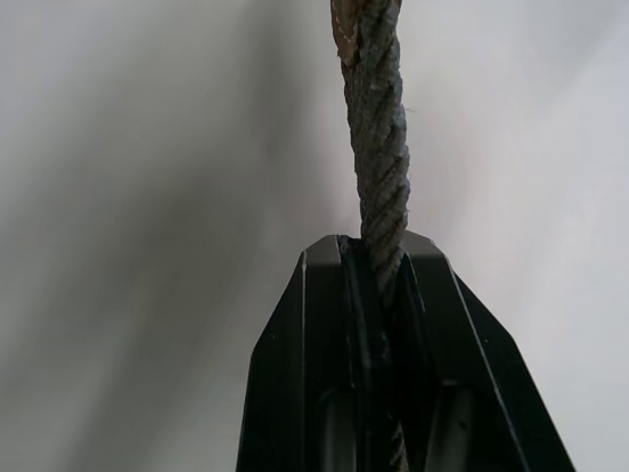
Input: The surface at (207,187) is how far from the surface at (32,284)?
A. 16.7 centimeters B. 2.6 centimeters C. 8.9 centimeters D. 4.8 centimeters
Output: D. 4.8 centimeters
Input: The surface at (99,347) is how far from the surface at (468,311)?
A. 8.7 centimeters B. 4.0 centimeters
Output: A. 8.7 centimeters
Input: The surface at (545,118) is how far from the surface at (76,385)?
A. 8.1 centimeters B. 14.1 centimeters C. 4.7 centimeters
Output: B. 14.1 centimeters
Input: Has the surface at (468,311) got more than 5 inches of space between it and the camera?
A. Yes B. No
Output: B. No
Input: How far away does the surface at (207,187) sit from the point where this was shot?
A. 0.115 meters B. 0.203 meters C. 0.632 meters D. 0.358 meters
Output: A. 0.115 meters
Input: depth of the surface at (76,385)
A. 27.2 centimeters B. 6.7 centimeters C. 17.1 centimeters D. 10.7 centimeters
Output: D. 10.7 centimeters
